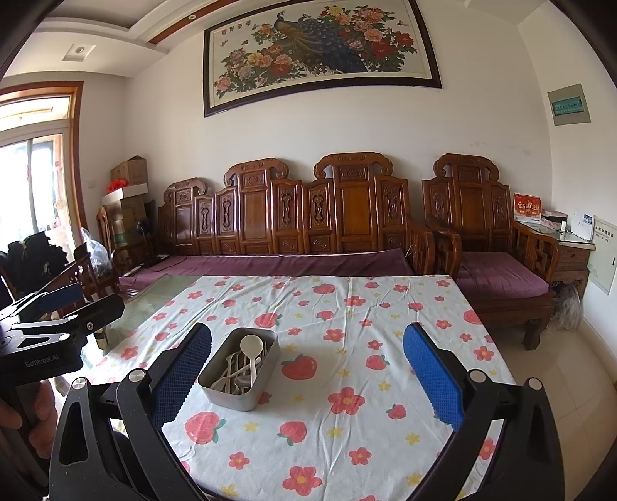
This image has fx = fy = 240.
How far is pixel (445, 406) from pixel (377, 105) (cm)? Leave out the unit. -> 170.0
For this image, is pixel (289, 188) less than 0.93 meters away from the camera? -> No
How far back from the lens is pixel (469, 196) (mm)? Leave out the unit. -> 1267
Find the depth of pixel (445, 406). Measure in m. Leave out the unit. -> 0.066
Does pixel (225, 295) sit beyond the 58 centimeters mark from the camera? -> Yes
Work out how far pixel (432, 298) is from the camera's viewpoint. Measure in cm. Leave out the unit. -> 69.3
